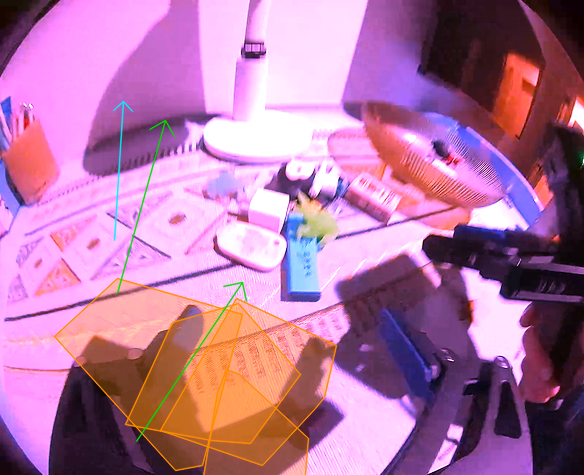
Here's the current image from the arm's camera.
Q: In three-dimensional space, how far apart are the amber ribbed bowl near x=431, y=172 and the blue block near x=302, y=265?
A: 17.7 centimeters
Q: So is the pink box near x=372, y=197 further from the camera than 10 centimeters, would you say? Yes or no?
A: yes
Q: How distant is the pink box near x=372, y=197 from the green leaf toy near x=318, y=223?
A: 8.1 centimeters
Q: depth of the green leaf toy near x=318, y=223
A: 18.1 centimeters
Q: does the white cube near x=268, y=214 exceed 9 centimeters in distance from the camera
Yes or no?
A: yes
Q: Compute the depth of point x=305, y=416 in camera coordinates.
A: 11.2 centimeters
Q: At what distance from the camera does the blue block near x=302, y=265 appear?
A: 16.7 centimeters
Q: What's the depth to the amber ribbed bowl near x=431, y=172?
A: 20.1 centimeters
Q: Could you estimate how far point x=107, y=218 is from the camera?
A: 18.3 centimeters
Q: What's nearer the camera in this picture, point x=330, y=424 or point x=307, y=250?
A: point x=330, y=424
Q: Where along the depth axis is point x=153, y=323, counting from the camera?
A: 13.4 centimeters
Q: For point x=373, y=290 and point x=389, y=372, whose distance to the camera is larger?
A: point x=373, y=290
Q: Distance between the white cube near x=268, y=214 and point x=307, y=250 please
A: 4.3 centimeters
